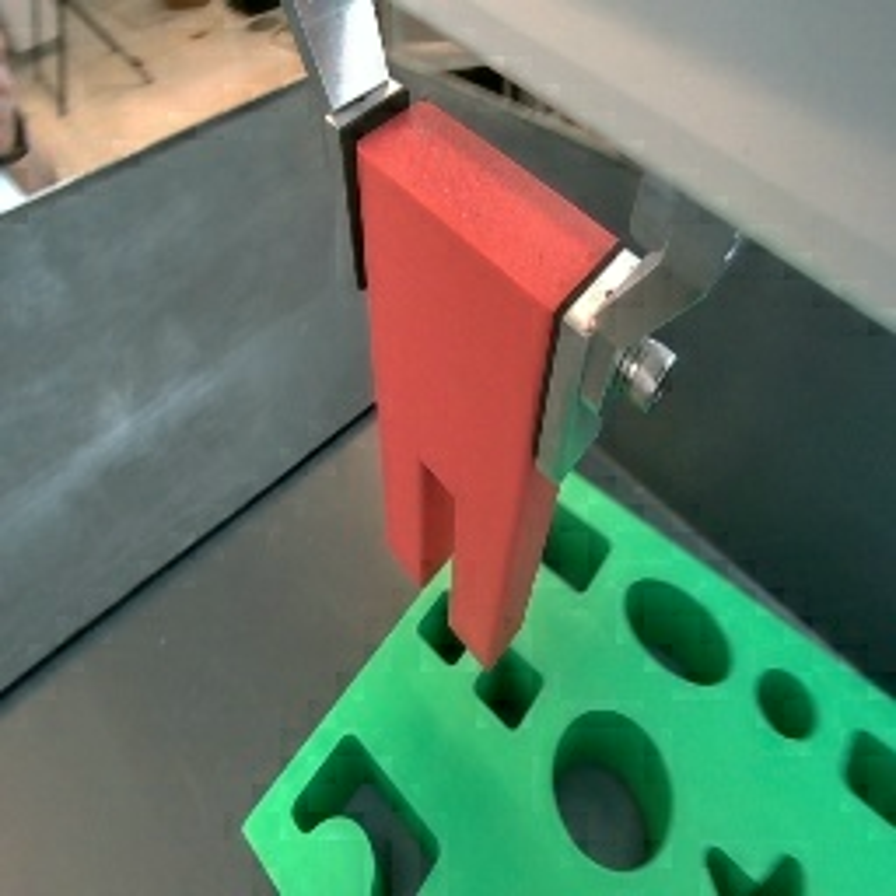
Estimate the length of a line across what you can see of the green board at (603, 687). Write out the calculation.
Real span ≈ 25.2 cm
Edge pixels: (351, 687), (873, 687)
Span in the image = 873 − 351 = 522 px
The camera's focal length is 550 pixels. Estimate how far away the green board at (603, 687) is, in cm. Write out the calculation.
Distance = focal length × real span / span in the image = 550 × 25.2 / 522 = 26.6 cm
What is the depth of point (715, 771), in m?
0.24
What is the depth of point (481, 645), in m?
0.20
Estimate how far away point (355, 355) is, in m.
0.45
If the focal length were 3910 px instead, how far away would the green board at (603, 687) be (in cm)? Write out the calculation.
Distance = focal length × real span / span in the image = 3910 × 25.2 / 522 = 188.8 cm
